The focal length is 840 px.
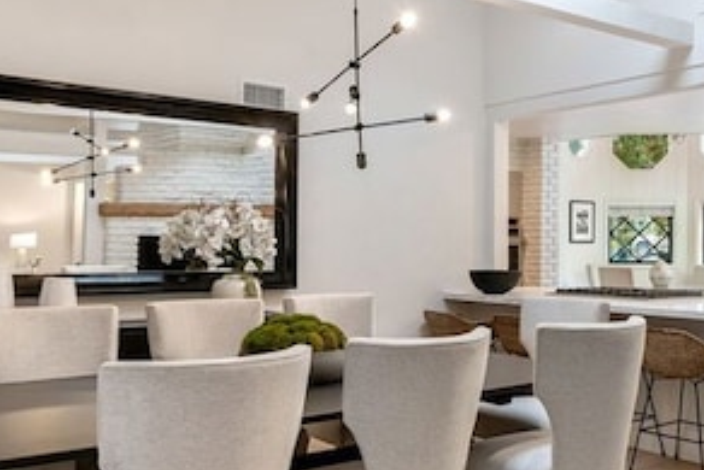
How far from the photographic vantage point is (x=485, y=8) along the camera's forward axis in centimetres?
620

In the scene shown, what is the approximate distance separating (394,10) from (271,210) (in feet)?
5.67

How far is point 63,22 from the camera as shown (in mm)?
4437

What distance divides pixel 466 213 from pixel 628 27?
2.01 metres

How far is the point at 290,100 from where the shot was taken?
5200 mm

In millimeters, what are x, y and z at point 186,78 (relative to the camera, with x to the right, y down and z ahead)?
(-912, -876, 4818)

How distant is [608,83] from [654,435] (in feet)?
7.19

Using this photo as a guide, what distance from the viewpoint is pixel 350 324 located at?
4028mm

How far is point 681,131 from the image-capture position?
730cm

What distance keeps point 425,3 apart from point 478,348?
13.2 ft

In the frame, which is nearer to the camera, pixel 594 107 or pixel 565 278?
pixel 594 107

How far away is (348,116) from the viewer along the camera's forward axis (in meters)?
5.43

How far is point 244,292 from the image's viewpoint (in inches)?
153

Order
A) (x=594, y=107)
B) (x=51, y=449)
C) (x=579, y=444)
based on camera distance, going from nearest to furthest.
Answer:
(x=51, y=449) < (x=579, y=444) < (x=594, y=107)

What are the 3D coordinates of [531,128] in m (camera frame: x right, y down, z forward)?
(1.53, -0.89, 6.98)

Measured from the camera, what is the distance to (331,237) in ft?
17.7

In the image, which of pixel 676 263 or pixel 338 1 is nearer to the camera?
pixel 338 1

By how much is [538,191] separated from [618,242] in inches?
65.4

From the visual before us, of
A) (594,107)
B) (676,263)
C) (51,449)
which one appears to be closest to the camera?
(51,449)

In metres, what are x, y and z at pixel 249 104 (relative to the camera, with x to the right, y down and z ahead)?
(-0.59, -0.76, 5.01)

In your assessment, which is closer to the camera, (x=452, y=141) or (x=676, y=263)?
(x=452, y=141)

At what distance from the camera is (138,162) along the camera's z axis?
4.64 metres

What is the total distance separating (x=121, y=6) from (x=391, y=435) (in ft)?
10.7
